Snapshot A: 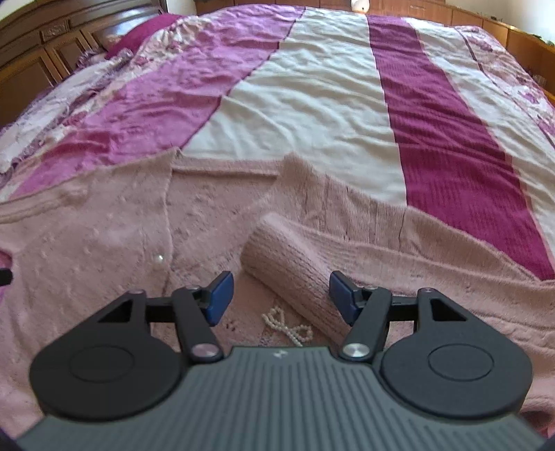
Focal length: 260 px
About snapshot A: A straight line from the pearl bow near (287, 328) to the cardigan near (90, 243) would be 22 centimetres long.
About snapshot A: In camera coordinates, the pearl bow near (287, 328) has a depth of 15 centimetres.
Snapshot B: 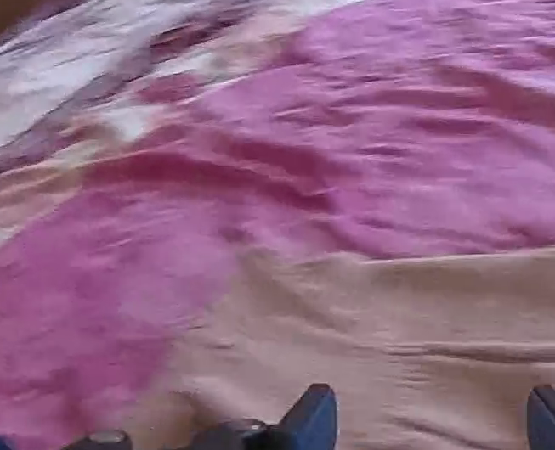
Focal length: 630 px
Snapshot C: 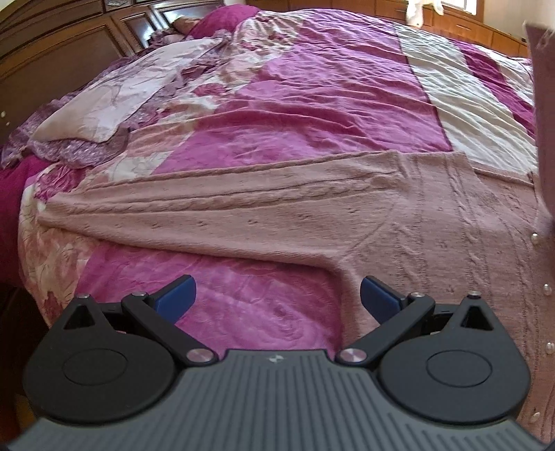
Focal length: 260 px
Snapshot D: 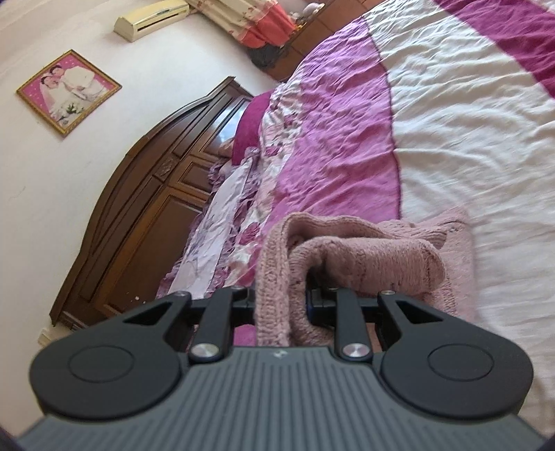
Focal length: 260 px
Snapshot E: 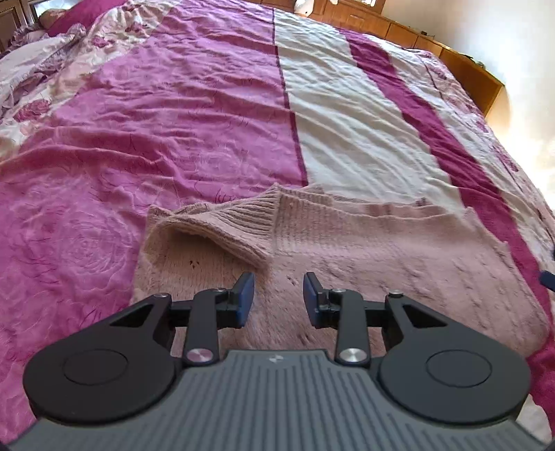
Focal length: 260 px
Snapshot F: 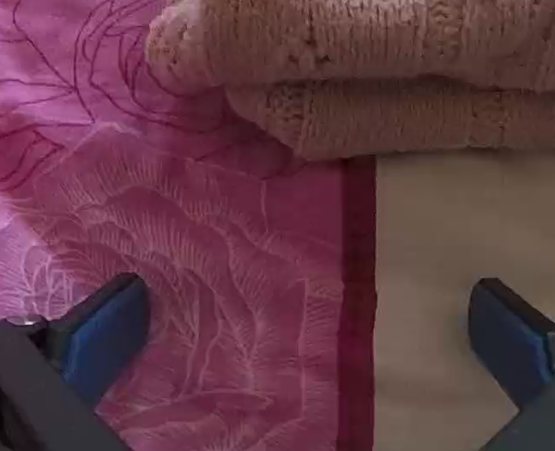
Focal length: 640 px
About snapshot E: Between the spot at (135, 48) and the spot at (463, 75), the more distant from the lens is the spot at (463, 75).
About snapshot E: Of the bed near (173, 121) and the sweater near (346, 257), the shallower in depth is the sweater.
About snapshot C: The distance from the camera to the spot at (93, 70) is 65 centimetres.
